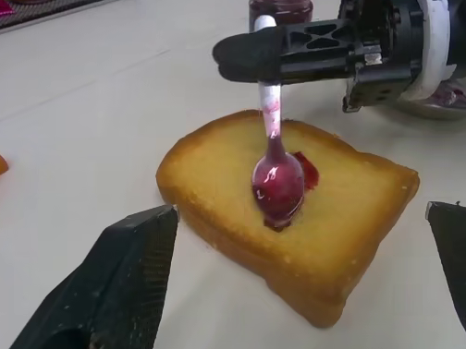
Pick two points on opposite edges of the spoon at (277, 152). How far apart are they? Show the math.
True size: about 7.7 cm
Edges: (277, 85), (277, 230)
Size in pixels = 230 - 85 = 145 px
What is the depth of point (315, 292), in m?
0.166
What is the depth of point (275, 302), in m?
0.179
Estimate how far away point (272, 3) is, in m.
0.296
